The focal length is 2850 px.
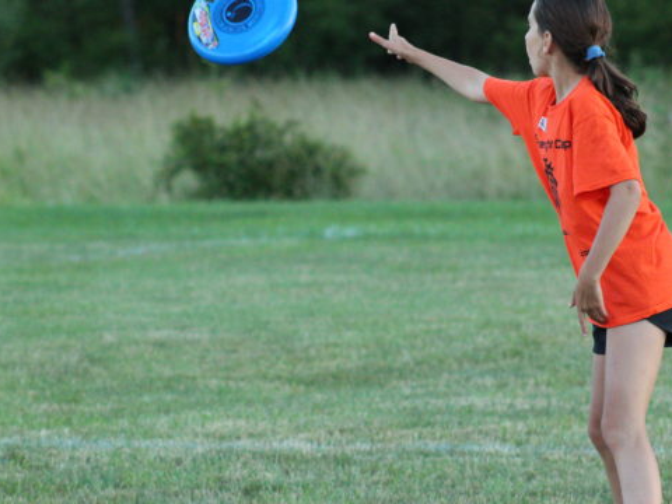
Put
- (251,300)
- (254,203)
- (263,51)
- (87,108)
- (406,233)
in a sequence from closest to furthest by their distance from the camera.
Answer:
(263,51)
(251,300)
(406,233)
(254,203)
(87,108)

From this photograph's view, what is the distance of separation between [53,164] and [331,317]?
70.2 ft

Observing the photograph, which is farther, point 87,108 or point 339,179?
point 87,108

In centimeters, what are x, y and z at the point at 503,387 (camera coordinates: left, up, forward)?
(-87, -70, 1476)

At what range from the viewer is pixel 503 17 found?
72526 mm

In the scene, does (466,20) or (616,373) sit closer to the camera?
(616,373)

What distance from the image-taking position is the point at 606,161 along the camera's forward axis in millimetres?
7794

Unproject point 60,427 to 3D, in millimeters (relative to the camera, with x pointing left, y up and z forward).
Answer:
(1262, -806, 13079)

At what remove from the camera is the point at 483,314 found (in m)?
19.3

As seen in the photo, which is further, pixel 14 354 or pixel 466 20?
pixel 466 20

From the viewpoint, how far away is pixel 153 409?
13.9 metres

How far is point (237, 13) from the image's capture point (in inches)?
437

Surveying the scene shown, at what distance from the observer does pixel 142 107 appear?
46014 millimetres

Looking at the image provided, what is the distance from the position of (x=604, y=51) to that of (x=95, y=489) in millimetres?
3364

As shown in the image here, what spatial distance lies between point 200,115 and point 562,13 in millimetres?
32846

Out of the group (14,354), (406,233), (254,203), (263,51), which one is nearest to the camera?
(263,51)

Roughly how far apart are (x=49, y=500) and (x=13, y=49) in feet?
206

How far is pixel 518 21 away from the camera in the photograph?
68840 mm

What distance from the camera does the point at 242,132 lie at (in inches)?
1480

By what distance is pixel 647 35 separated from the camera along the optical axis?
68.9 meters

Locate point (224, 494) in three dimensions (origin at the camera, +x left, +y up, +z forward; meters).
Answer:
(0.41, -0.89, 10.45)

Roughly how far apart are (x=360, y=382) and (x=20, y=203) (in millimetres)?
22878

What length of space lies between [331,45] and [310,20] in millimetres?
819
